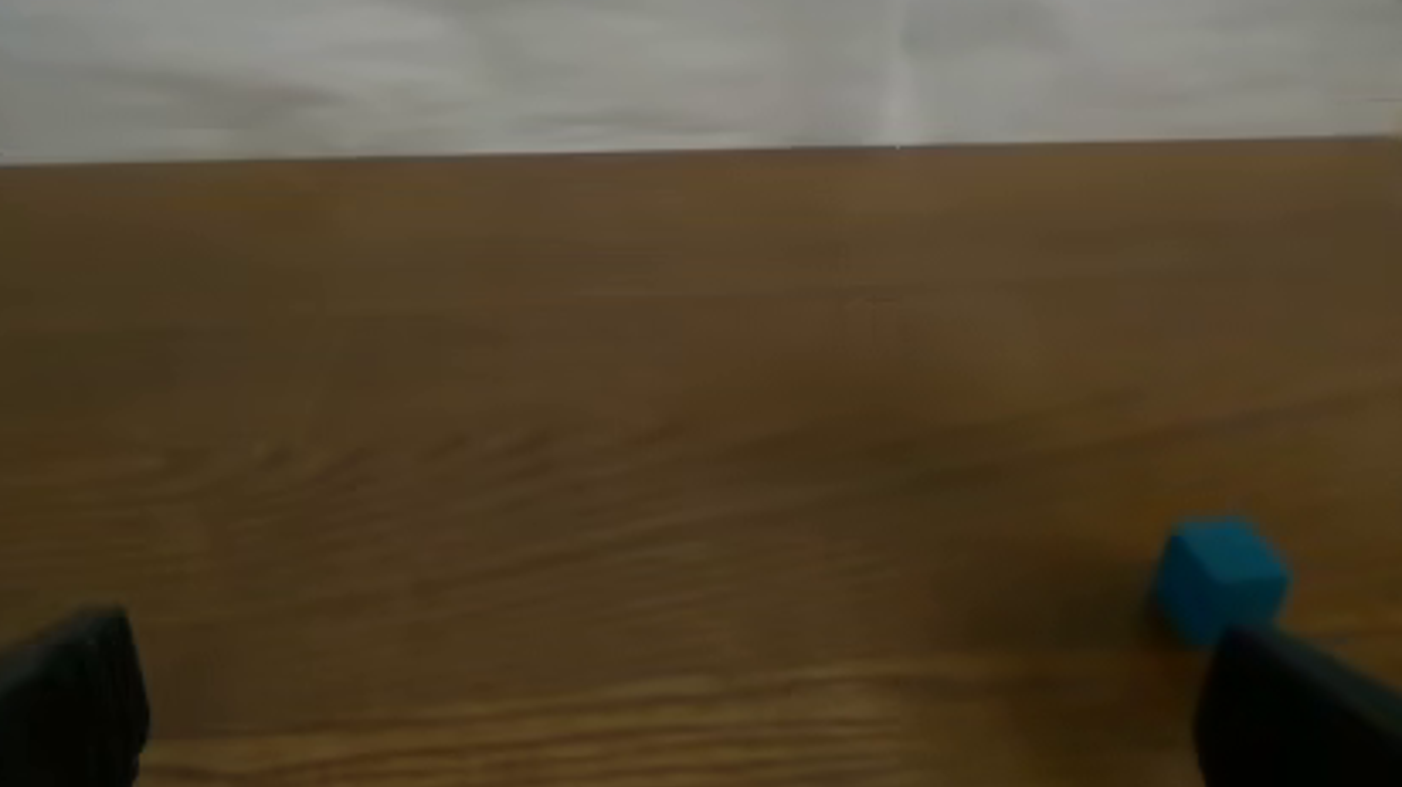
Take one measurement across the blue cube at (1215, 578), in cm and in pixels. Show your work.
True span ≈ 3.9 cm
Edges: (1167, 619), (1264, 539)
Span in pixels = sqrt((1264 - 1167)^2 + (619 - 539)^2) = 126 px
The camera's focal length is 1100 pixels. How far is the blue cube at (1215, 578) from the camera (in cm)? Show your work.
Distance from the camera = focal length * true span / span in pixels = 1100 * 3.9 / 126 = 34.0 cm
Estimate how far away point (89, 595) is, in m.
0.336
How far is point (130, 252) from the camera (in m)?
0.524
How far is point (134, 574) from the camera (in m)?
0.344
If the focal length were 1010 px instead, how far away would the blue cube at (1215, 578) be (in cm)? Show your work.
Distance from the camera = focal length * true span / span in pixels = 1010 * 3.9 / 126 = 31.3 cm
